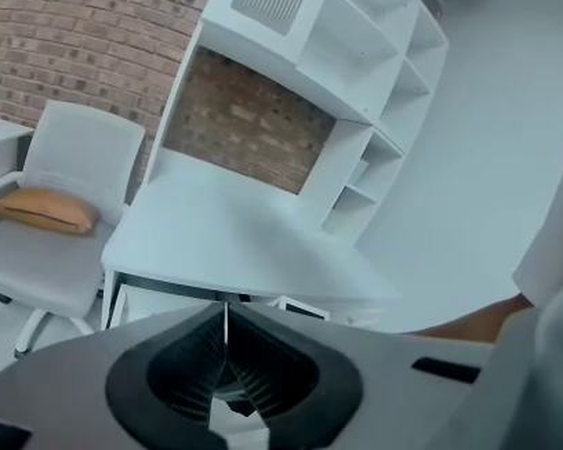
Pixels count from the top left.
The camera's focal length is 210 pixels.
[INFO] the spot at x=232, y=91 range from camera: 74 cm
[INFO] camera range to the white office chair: 36 cm
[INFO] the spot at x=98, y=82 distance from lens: 48 cm
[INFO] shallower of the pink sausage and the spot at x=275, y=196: no pink sausage in this image
